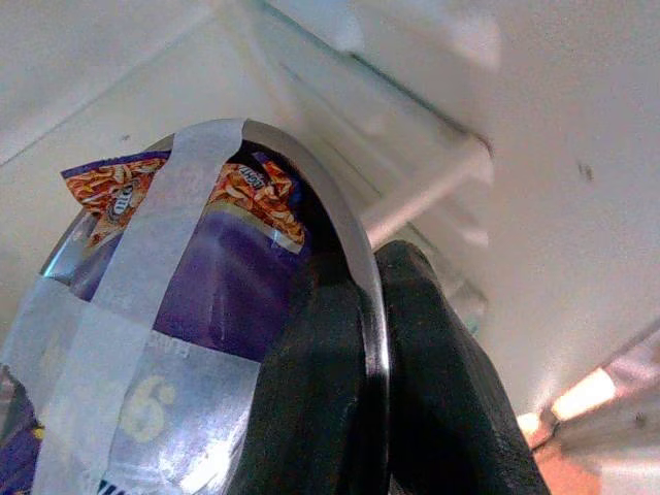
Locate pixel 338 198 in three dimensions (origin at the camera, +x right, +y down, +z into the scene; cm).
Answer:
(0.2, -1.0, 9.6)

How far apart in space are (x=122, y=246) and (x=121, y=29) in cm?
20.3

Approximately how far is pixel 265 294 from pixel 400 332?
0.048m

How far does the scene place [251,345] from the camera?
100 millimetres

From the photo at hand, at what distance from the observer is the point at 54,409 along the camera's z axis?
103 millimetres

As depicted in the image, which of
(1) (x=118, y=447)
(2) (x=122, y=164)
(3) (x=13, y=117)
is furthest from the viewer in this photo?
(3) (x=13, y=117)

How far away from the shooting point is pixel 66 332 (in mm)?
114

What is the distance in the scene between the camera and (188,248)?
0.105 m

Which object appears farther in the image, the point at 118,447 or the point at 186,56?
the point at 186,56

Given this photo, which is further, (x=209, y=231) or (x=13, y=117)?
(x=13, y=117)

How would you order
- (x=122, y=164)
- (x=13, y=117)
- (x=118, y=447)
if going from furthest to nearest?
(x=13, y=117)
(x=122, y=164)
(x=118, y=447)

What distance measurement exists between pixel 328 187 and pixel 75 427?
83mm

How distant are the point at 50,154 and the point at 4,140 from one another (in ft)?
0.081

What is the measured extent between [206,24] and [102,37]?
6.8 centimetres

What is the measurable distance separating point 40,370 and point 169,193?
6.3 cm

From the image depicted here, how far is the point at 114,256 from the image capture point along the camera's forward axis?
11.4 cm

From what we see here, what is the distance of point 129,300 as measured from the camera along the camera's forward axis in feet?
0.345

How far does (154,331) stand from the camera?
0.328 feet

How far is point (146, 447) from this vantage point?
9.2 cm

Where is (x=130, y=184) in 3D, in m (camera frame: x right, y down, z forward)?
(-0.066, -0.019, 0.138)

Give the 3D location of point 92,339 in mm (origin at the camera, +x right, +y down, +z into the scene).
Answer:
(-60, 25, 105)

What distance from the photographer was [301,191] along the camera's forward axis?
10.9 centimetres

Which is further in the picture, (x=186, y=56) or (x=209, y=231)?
(x=186, y=56)
